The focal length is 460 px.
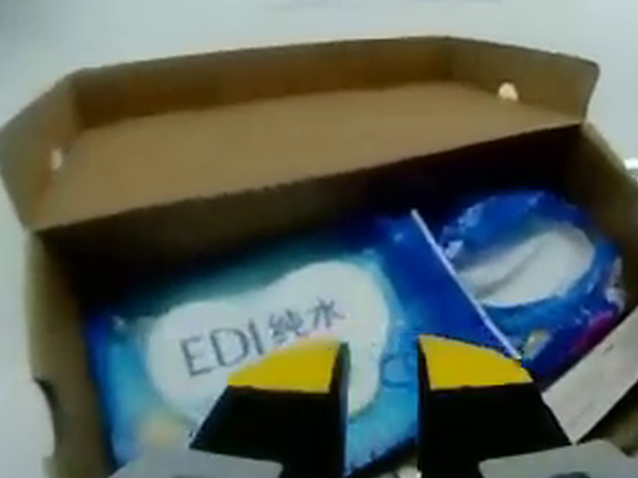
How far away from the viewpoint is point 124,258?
0.191 meters

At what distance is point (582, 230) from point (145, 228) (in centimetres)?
23.0

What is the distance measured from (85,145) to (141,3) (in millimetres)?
250

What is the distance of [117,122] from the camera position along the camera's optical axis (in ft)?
0.940

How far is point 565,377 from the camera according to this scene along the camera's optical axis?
171 millimetres

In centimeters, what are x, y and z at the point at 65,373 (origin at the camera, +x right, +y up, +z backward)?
(-9.8, -5.6, -15.3)

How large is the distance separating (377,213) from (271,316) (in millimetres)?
71

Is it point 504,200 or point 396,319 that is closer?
point 396,319

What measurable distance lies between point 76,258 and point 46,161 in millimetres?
59

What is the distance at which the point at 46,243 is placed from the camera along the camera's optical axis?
0.166 metres

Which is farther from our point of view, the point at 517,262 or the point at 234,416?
the point at 517,262

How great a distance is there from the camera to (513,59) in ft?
0.919

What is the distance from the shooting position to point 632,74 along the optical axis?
42.4cm

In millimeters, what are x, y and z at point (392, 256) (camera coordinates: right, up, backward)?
(34, -8, -214)

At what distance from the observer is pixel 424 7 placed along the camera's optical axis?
1.461 feet

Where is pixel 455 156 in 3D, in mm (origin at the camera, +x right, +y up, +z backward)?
(66, 39, -210)

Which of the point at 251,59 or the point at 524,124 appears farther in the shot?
the point at 251,59

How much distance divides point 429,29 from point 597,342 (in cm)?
35.2

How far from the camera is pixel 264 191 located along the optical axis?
18.6cm

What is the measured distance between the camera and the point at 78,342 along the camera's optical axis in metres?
0.179

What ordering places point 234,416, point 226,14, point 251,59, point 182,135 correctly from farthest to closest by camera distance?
point 226,14, point 251,59, point 182,135, point 234,416

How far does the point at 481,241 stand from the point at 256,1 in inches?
13.72

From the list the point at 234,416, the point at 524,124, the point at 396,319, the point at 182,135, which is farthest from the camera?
the point at 182,135
